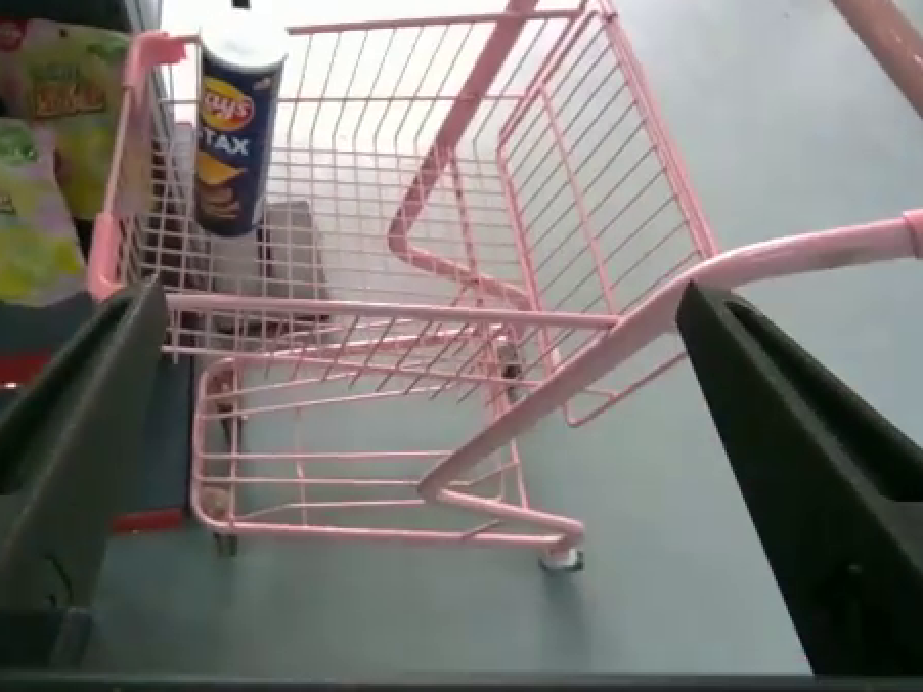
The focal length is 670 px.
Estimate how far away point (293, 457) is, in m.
1.17
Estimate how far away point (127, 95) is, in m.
0.59
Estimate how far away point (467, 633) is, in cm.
109.7
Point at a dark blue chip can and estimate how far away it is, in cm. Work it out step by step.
Pixel: (236, 123)
Edge pixels: (199, 118), (272, 128)
Apparent span = sqrt((272 - 199)**2 + (128 - 118)**2) = 74 px
Actual span ~ 6.0 cm
Distance from the camera = focal length * actual span / apparent span = 670 * 6.0 / 74 = 54.3 cm
